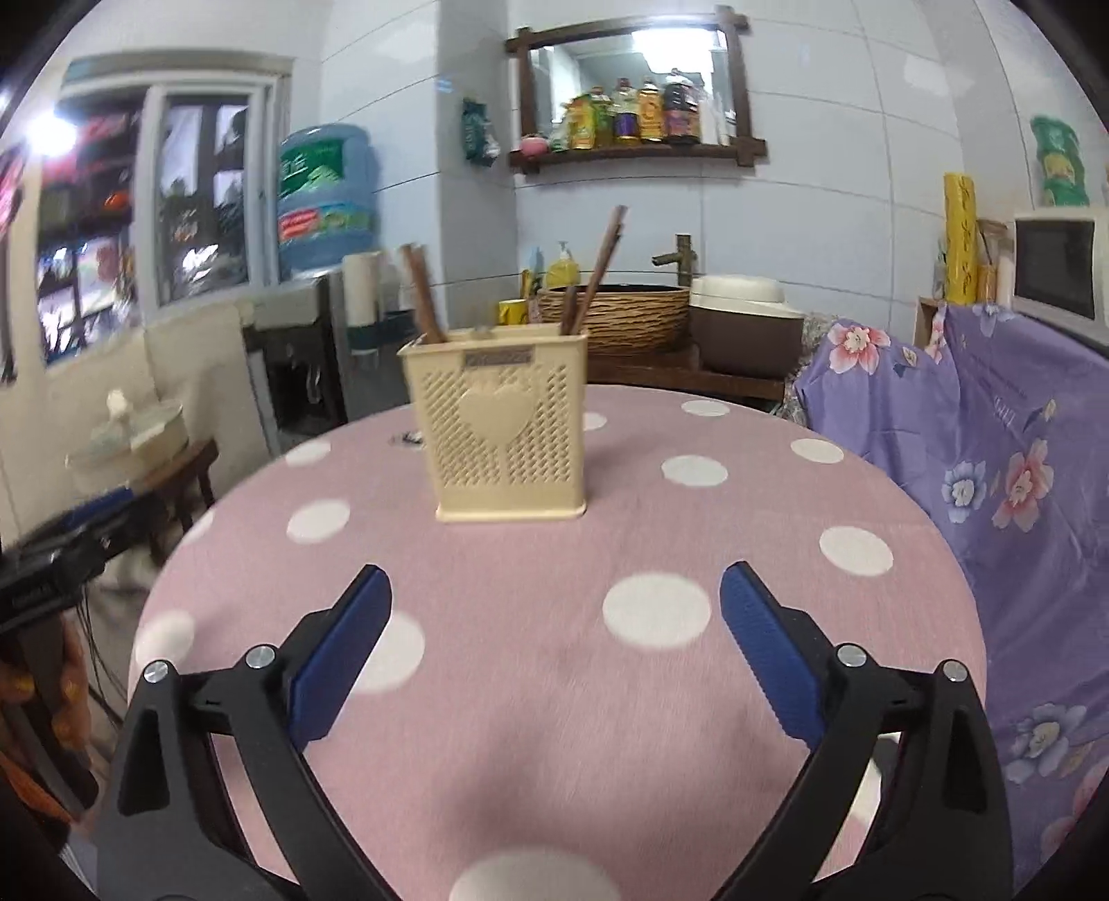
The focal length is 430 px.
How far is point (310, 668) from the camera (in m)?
0.06
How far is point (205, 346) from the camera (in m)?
0.81
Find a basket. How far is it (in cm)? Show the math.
Pixel: (498, 396)
Opposite edges: (419, 425), (581, 421)
Size in pixels = sqrt((581 - 419)^2 + (425 - 421)^2) = 162 px
Physical size ≈ 12.9 cm
Distance from the camera = focal length * physical size / size in pixels = 430 * 12.9 / 162 = 34.2 cm
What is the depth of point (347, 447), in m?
0.53
